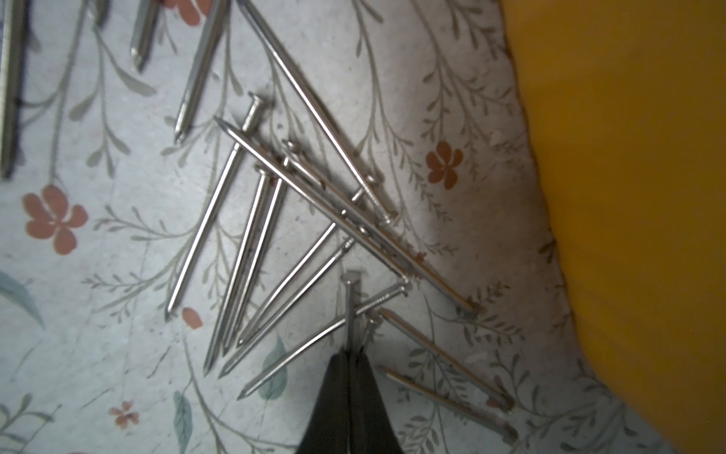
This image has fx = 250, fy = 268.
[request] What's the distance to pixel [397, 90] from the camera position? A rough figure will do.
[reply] From the viewpoint of this photo, pixel [397, 90] is 3 inches away.
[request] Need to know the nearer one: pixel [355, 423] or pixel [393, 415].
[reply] Depth-wise, of pixel [355, 423] and pixel [393, 415], the nearer is pixel [355, 423].
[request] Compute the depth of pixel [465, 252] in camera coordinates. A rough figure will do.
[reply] The distance between the lens and pixel [465, 252] is 4 inches.
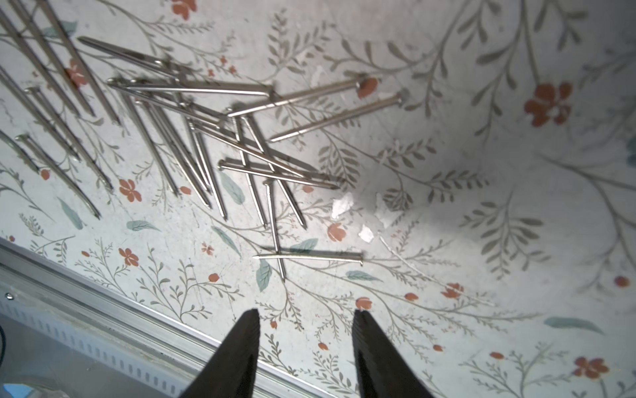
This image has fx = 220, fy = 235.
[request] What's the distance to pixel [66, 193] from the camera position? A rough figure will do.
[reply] From the viewpoint of this photo, pixel [66, 193] is 7 inches away.
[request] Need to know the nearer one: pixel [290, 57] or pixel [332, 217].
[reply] Depth-wise, of pixel [290, 57] and pixel [332, 217], the nearer is pixel [290, 57].
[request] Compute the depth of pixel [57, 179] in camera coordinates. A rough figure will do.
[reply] The distance between the lens and pixel [57, 179] is 7 inches.
